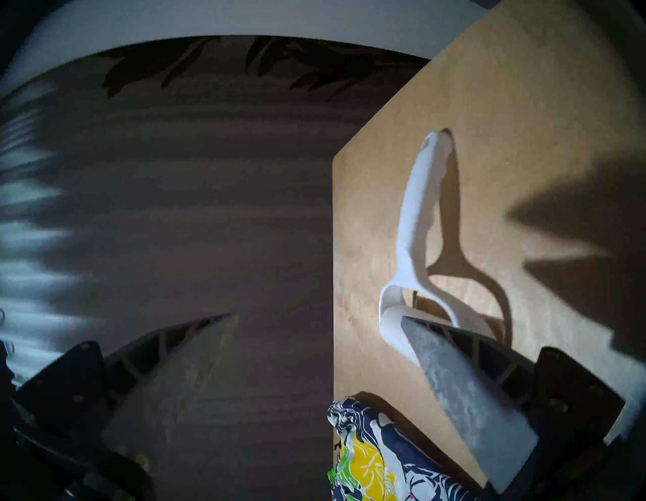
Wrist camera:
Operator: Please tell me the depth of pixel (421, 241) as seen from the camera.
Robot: 0.181 m
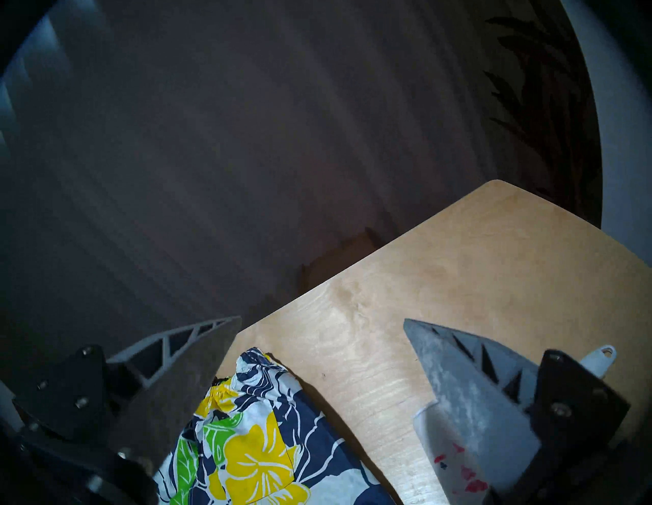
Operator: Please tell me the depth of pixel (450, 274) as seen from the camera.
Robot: 0.336 m
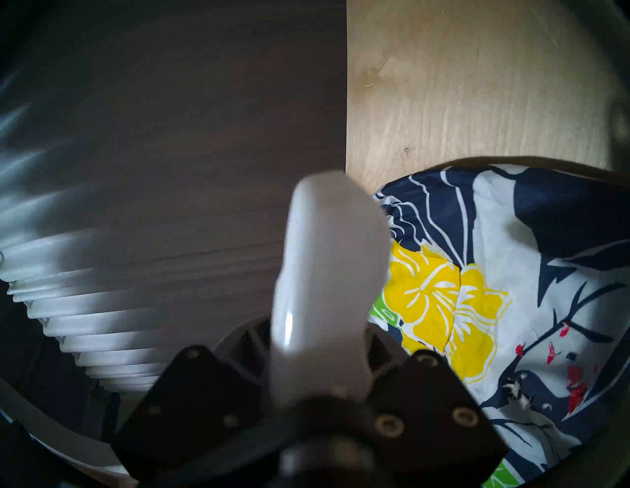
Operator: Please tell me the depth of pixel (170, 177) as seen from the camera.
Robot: 0.983 m
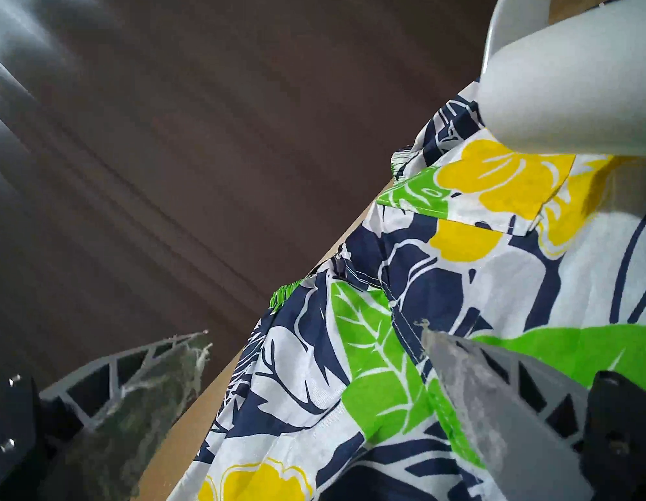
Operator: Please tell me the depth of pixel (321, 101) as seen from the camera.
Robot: 1.022 m
